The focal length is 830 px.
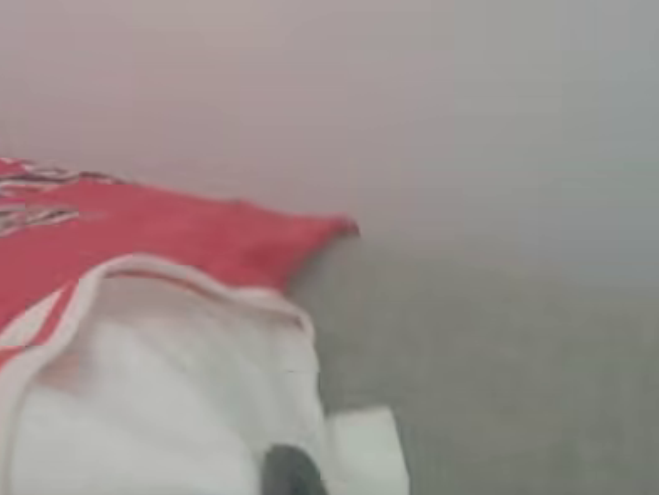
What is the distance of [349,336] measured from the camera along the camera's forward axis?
0.977ft

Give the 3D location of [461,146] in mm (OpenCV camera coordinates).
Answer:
(67, -52, 455)

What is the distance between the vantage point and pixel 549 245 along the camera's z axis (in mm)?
484

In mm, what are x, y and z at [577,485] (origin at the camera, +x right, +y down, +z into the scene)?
(76, 74, 260)

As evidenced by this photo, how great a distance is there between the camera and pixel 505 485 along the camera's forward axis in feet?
0.84

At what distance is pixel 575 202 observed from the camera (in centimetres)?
46.5

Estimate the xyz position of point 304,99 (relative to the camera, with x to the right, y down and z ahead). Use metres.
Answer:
(-0.015, -0.077, 0.450)

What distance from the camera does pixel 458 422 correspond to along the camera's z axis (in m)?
0.27

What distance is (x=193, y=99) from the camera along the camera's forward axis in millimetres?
458

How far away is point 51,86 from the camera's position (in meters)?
0.47

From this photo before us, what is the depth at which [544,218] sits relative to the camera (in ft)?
1.55

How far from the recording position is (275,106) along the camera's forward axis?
454 millimetres
